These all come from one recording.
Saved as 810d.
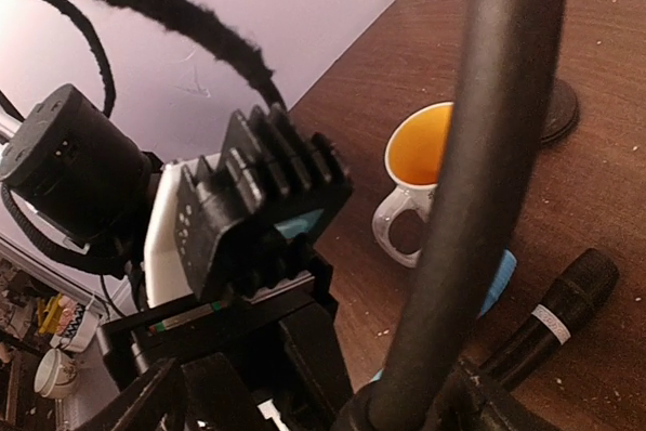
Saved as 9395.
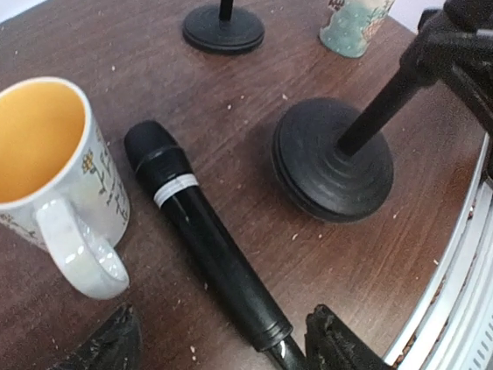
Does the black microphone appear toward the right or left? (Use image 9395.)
Left
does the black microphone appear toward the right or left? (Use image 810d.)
Right
